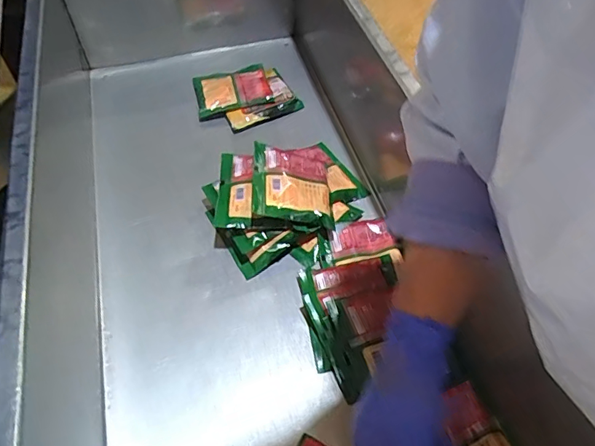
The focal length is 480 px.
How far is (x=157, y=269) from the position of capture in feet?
2.386

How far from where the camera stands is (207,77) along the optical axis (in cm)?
99.8

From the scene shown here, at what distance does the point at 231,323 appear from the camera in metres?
0.682

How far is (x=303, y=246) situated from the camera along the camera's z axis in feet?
2.462

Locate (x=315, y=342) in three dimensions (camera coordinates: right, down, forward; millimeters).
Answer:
(24, 163, 659)

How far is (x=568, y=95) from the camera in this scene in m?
0.184

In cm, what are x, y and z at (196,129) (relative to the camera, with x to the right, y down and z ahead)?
(-19.3, -17.8, 91.5)

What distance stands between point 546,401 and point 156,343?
1.610ft

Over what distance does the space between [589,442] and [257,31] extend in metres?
0.966

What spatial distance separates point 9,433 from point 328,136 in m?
0.736

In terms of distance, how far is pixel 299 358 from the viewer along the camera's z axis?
65.9cm

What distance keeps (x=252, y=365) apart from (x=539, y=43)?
0.561 m

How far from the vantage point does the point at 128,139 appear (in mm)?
888

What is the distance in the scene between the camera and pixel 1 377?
0.403m

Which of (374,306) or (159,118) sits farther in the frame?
(159,118)

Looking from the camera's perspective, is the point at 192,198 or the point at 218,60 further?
the point at 218,60

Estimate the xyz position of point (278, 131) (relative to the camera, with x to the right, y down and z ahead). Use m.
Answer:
(-0.038, -0.177, 0.932)

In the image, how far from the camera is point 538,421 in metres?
0.552

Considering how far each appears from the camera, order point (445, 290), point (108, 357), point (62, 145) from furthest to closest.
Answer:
point (62, 145) > point (108, 357) > point (445, 290)

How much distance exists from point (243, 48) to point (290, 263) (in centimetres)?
53.8

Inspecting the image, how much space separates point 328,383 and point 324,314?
0.088 meters

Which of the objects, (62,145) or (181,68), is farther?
(181,68)

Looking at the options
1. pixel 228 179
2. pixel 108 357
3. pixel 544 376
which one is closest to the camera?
pixel 544 376
